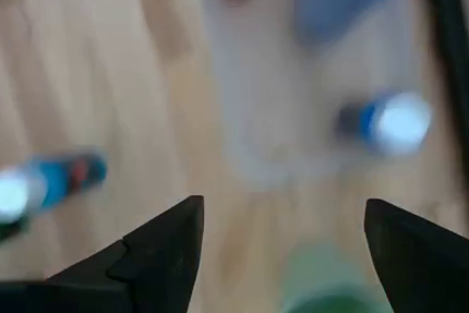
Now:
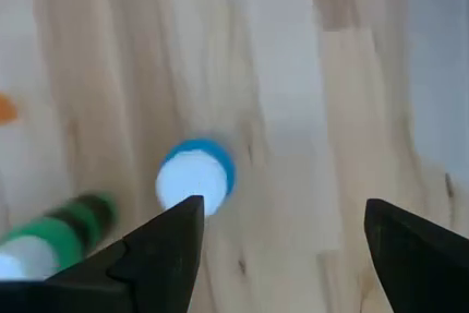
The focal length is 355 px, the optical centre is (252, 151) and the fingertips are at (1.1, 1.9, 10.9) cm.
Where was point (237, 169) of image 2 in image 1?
[107, 171]
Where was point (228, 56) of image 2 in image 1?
[93, 90]
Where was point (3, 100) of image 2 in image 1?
out of view
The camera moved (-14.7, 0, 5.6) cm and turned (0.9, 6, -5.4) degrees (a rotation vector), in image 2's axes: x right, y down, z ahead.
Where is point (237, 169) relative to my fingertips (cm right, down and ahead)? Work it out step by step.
Same point in image 1: (107, 171)
Lens distortion: small
Corrected for the turn = (107, 171) rotated by (-0.9, -6, 5.4) degrees = (60, 161)
Parallax in x = 60 - 237 = -177 px
Pixels from centre = 60 - 252 = -192 px
Depth = (focal length · move right - pixels from centre · move ahead) / parallax = (355 · (-14.7) - (-192) · 5.6) / (-177) = (-5218.5 - (-1075.2)) / (-177) = -4143.3 / (-177) = 23.4 cm
Right of the camera = (x - centre x) · depth / focal length = (237 - 252) · 23.4 / 355 = -1.0 cm
Down from the camera = (y - centre y) · depth / focal length = (169 - 151) · 23.4 / 355 = 1.2 cm
From the fingertips = (right, down, depth) - fingertips = (-1.0, 1.2, 23.4) - (1.1, 1.9, 10.9) = (-2.1, -0.7, 12.5) cm
Between the fingers? no
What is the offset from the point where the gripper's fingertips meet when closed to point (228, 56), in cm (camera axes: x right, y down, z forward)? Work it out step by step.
Same point in image 1: (93, 90)
Lens distortion: small
Corrected for the turn = (93, 90) rotated by (-0.9, -6, 5.4) degrees = (53, 75)
Parallax in x = 53 - 228 = -175 px
Pixels from centre = 53 - 252 = -199 px
Depth = (focal length · move right - pixels from centre · move ahead) / parallax = (355 · (-14.7) - (-199) · 5.6) / (-175) = (-5218.5 - (-1114.4)) / (-175) = -4104.1 / (-175) = 23.5 cm
Right of the camera = (x - centre x) · depth / focal length = (228 - 252) · 23.5 / 355 = -1.6 cm
Down from the camera = (y - centre y) · depth / focal length = (56 - 151) · 23.5 / 355 = -6.3 cm
From the fingertips = (right, down, depth) - fingertips = (-1.6, -6.3, 23.5) - (1.1, 1.9, 10.9) = (-2.7, -8.2, 12.6) cm
Between the fingers? no
